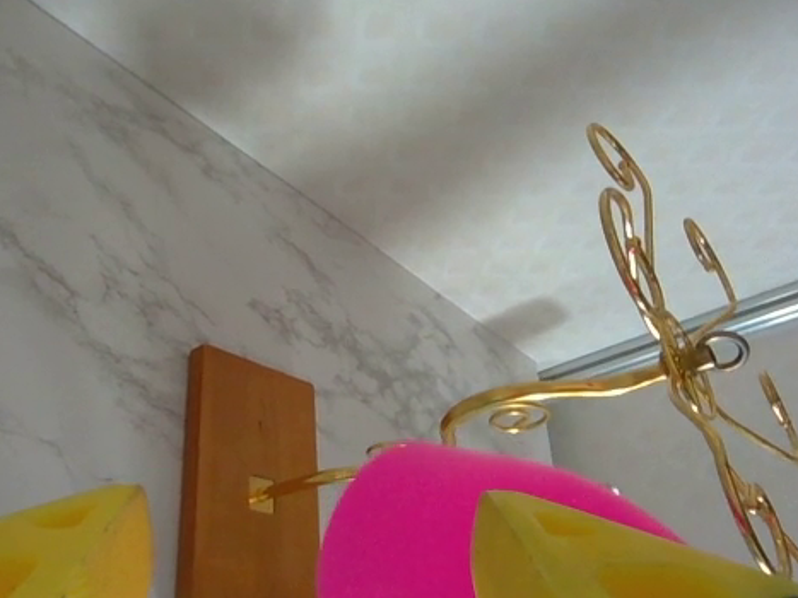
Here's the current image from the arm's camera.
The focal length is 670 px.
[request] What's the lateral misalignment of the pink bowl located at (x=397, y=592) relative to the jaws?
[reply] 2.2 cm to the right
[request] At what distance from the camera does the pink bowl located at (x=397, y=592) appear?
[reply] 18.1 cm
[request] What vertical correction in the tool frame aligns the tool tip with the pink bowl located at (x=397, y=592)?
[reply] 8.2 cm down
